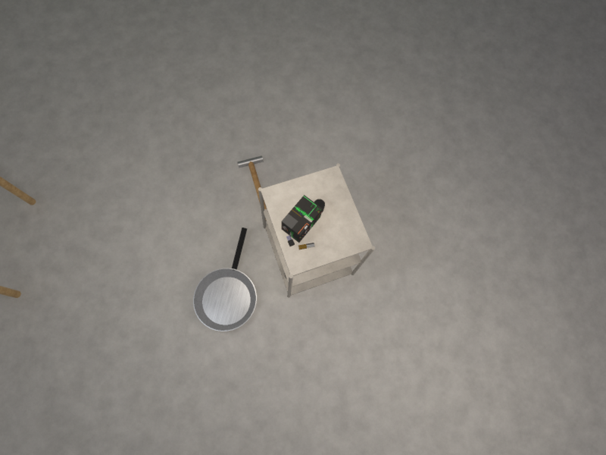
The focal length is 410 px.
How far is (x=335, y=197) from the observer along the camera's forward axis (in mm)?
1346

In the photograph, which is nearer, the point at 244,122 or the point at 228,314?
the point at 228,314

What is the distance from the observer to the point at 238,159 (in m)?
1.807

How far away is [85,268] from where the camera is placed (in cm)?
162.7

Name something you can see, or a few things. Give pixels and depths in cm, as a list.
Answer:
- hammer [253, 171]: 176.4 cm
- box [301, 218]: 123.4 cm
- pan [226, 296]: 161.6 cm

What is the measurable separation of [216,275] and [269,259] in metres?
0.218

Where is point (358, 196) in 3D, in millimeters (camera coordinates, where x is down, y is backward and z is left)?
(-136, -1781, -240)

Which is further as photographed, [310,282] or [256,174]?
[256,174]

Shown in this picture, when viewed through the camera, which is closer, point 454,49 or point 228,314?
point 228,314

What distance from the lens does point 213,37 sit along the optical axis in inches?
78.90

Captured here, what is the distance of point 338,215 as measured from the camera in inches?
52.23

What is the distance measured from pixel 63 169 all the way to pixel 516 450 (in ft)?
6.877

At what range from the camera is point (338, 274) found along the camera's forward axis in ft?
5.441

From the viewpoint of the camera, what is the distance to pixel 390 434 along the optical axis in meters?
1.494

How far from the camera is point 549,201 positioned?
1.818 metres

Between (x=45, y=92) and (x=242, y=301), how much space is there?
1313 millimetres

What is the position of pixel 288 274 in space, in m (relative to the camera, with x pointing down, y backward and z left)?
(0.167, -1.453, 0.052)

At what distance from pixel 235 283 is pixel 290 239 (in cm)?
45.8
